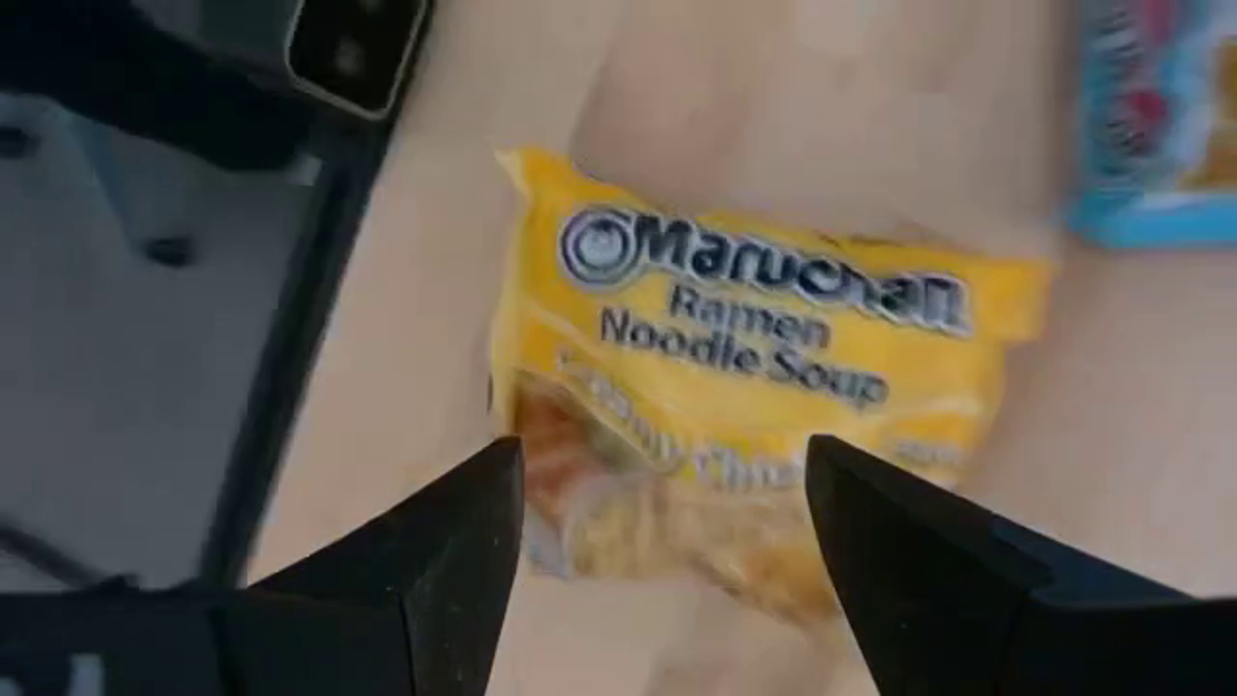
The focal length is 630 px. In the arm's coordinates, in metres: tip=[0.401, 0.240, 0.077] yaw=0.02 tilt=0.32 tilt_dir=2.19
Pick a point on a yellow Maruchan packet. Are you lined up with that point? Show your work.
Yellow Maruchan packet: at (762, 418)
Spot straight below the gripper: (690, 413)
Error right in the picture ≈ 0.017 m
Error up in the picture ≈ -0.001 m
Picture right, in the arm's axes = (cos(yaw), sin(yaw)) = (cos(0.02), sin(0.02)) = (1.000, 0.020)
Picture up, in the arm's axes = (-sin(yaw), cos(yaw)) = (-0.020, 1.000)
Move = error right * picture right + error up * picture up = 0.017 * (1.000, 0.020) + (-0.001) * (-0.020, 1.000) = (0.017, -0.001) m
New position = tip + move = (0.401, 0.240) + (0.017, -0.001) = (0.418, 0.239) m
Length of the move = sqrt(0.017^2 + (-0.001)^2) = 0.017 m
Lined up (within 0.02 m)? 0.017 < 0.02, so yes
